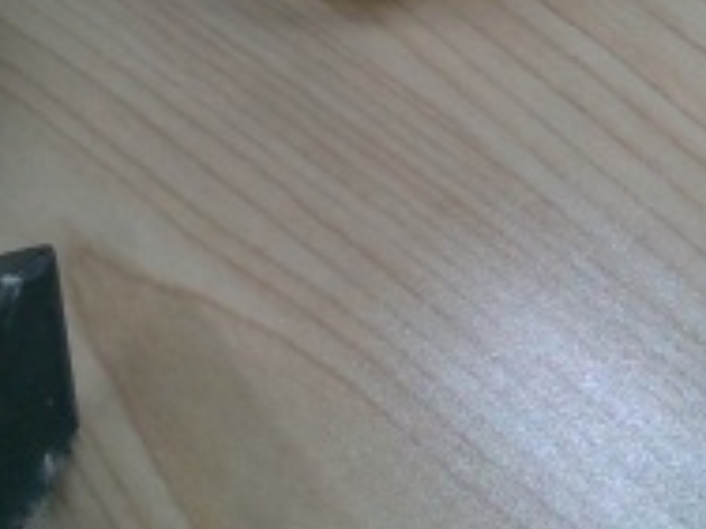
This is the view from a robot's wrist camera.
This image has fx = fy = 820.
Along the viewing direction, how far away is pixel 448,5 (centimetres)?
12 centimetres or so.

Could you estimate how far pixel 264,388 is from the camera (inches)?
The camera is 4 inches from pixel 264,388.

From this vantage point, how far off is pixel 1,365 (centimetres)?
Depth: 7 centimetres.

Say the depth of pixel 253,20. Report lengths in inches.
Close to 5 inches.

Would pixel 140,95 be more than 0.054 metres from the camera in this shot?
Yes

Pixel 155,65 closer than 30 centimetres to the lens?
Yes

